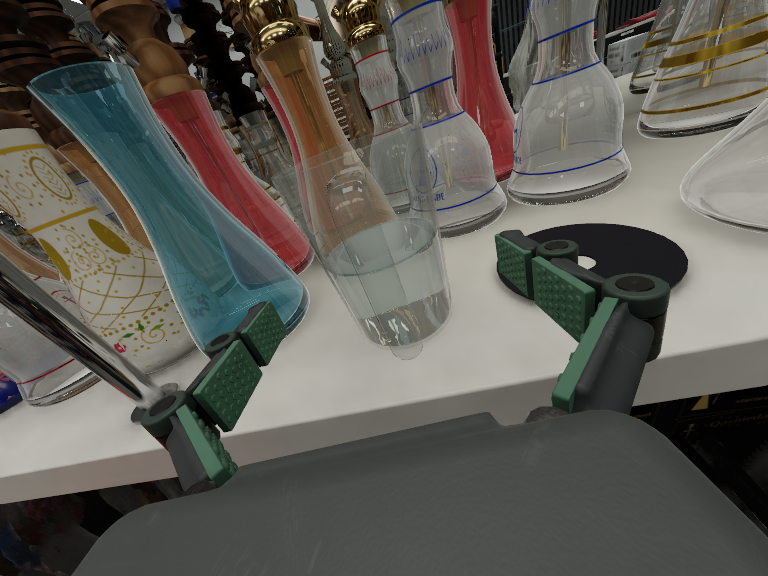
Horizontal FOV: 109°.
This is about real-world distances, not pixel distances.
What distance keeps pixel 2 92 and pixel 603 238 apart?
1005mm

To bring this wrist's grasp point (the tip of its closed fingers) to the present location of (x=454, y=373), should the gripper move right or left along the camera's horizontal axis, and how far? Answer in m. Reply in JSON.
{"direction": "right", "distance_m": 0.056}

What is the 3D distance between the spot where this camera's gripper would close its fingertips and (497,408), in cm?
13.6

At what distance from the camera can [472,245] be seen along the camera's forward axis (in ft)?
1.234

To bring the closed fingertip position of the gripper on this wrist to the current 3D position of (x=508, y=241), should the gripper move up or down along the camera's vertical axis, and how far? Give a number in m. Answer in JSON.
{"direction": "up", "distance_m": 0.023}

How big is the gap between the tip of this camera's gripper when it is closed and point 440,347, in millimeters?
106

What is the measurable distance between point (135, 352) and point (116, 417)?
0.074m

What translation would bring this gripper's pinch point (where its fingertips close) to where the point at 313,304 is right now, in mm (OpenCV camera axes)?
(-97, 24, 214)

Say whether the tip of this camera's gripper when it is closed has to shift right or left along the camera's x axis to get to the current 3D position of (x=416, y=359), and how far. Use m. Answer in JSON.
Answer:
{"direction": "right", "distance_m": 0.029}

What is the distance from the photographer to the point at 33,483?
0.305 meters

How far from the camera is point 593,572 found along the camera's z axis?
0.088 feet

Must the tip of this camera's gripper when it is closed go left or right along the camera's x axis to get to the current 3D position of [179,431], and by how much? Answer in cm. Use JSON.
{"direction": "left", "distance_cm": 6.6}

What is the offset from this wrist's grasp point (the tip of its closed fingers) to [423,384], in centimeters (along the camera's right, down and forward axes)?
(3.2, 7.8, 5.1)

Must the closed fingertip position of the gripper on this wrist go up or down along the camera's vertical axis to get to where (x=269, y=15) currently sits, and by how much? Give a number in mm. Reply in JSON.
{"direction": "up", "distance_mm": 307}

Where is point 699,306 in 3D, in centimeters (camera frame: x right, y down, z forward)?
(22.7, 1.3, 20.0)

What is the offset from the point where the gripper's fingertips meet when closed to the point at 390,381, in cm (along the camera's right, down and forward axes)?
(0.6, 8.0, 6.4)

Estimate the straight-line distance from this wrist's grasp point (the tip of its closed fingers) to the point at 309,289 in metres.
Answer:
0.280

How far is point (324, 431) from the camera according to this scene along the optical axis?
23.6 centimetres

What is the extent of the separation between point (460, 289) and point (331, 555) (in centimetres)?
28.8

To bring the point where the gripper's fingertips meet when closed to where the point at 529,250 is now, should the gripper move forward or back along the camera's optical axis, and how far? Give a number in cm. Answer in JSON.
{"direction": "back", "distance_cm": 4.3}
